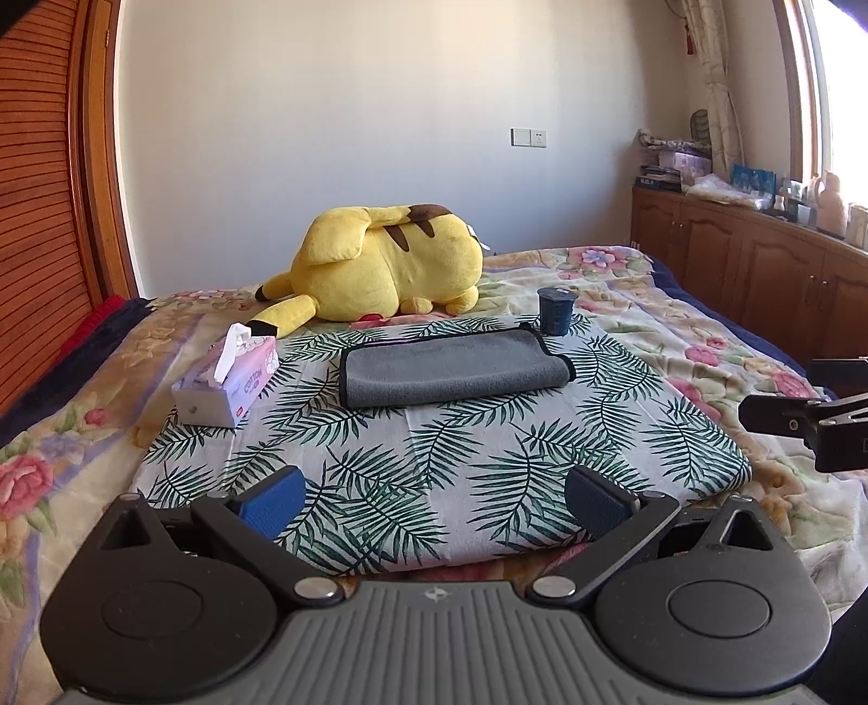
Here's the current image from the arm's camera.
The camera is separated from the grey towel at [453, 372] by 51 cm.
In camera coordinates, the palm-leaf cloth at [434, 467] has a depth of 38 cm.
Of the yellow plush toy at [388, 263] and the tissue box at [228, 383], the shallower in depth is the tissue box.
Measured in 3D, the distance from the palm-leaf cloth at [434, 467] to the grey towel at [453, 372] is 17 cm.
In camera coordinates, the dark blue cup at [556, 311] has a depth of 62 cm.
